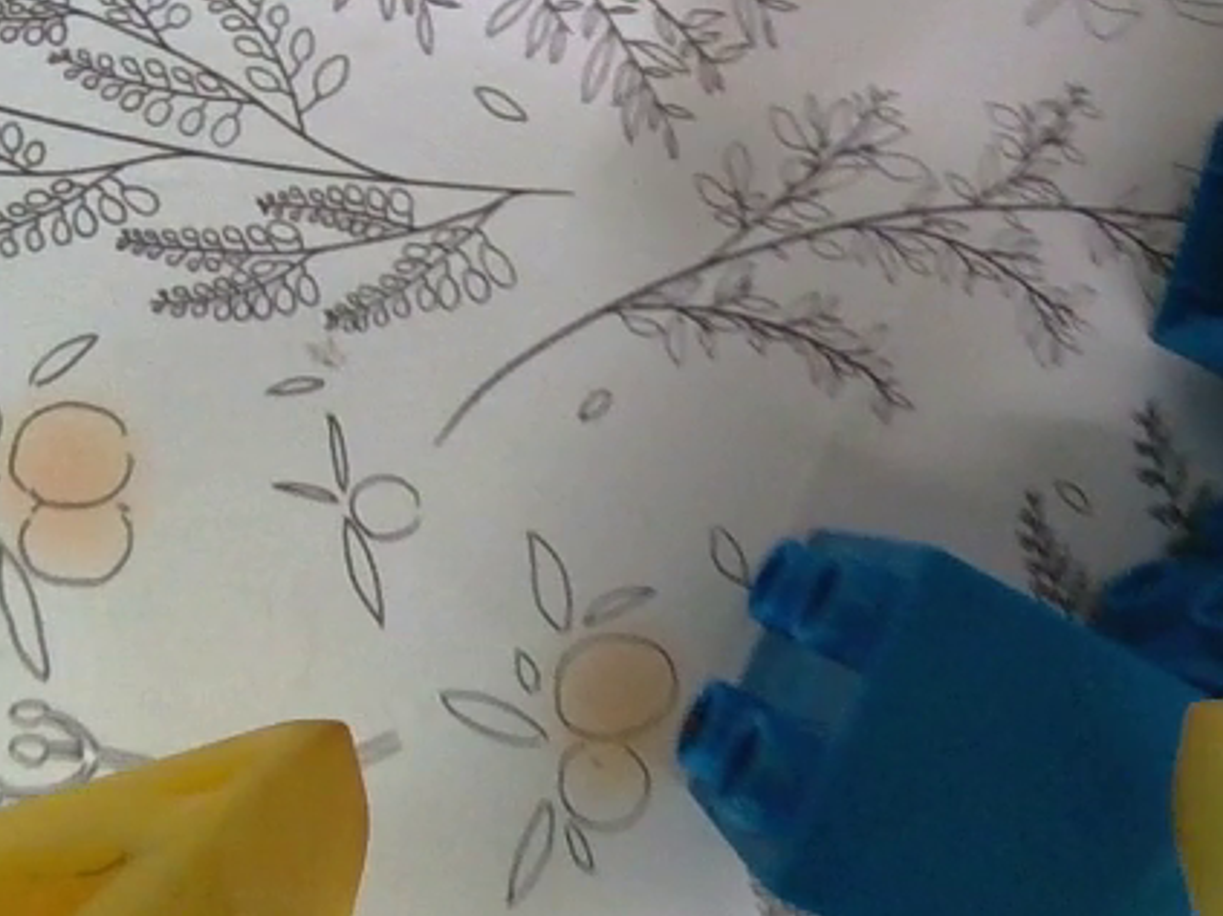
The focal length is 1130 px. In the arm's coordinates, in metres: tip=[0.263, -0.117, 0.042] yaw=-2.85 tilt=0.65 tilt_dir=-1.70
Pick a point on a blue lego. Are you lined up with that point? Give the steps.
Blue lego: pixel (932, 767)
Spot straight below the gripper: (766, 767)
Error right in the picture ≈ 0.013 m
Error up in the picture ≈ 0.000 m
Picture right, in the arm's axes = (cos(yaw), sin(yaw)) = (cos(-2.85), sin(-2.85)) = (-0.958, -0.287)
Picture up, in the arm's axes = (-sin(yaw), cos(yaw)) = (0.287, -0.958)
Move = error right × picture right + error up × picture up = 0.013 × (-0.958, -0.287) + 0.000 × (0.287, -0.958) = (-0.012, -0.004) m
Target = tip + move = (0.263, -0.117) + (-0.012, -0.004) = (0.251, -0.121) m
Distance to move = √((-0.012)² + (-0.004)²) = 0.013 m
Lined up (within 0.02 m)? 0.013 < 0.02, so yes
